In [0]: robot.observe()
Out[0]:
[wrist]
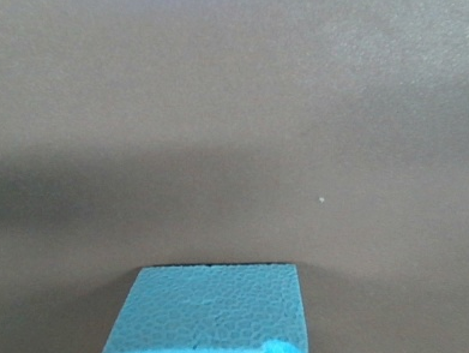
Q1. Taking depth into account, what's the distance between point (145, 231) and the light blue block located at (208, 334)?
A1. Approx. 6.8 cm.

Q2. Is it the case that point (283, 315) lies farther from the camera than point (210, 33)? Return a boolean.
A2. False

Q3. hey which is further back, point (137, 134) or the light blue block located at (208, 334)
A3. Point (137, 134).

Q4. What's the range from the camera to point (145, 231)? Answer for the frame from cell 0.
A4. Approx. 18.2 cm.

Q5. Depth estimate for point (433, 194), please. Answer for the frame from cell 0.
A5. Approx. 17.4 cm.

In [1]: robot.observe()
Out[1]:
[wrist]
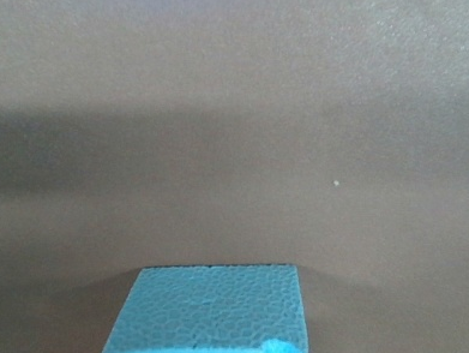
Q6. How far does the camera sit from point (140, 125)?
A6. Approx. 16.5 cm.

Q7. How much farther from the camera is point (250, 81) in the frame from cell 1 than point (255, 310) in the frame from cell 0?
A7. 2.4 cm.

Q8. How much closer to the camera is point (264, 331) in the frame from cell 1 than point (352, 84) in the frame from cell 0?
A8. 4.7 cm.

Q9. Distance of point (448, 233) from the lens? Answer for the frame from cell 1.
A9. Approx. 16.8 cm.

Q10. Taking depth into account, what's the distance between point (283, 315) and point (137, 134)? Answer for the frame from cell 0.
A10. Approx. 8.7 cm.

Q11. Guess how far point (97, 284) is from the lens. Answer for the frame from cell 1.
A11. Approx. 17.8 cm.

